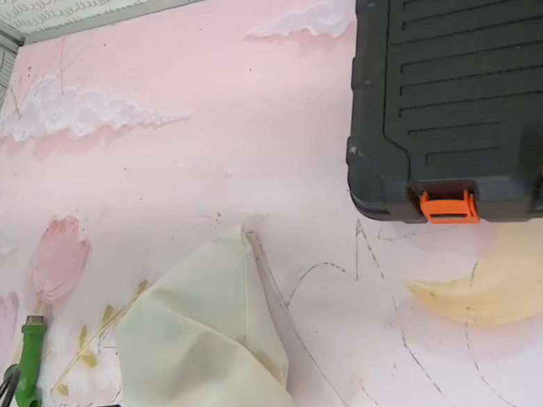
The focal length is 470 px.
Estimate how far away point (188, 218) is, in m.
0.529
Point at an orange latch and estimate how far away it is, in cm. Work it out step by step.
Position in the image: (448, 211)
Endpoints: (421, 209), (475, 207)
Size in the image = sqrt((475 - 421)^2 + (209 - 207)^2) = 54 px
Physical size: about 3.6 cm
Depth = focal length * physical size / size in the image = 470 * 3.6 / 54 = 31.3 cm
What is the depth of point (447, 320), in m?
0.368
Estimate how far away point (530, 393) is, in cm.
32.9
